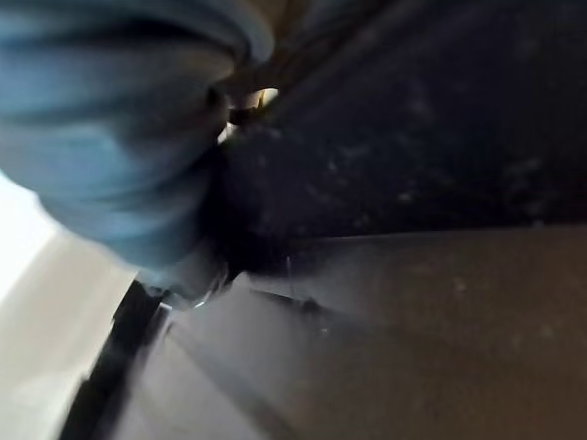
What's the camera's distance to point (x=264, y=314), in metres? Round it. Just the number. 0.09
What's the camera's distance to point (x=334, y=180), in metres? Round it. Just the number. 0.07
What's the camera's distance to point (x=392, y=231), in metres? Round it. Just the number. 0.07
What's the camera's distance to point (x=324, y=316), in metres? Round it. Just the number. 0.07
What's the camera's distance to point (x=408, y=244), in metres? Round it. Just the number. 0.06
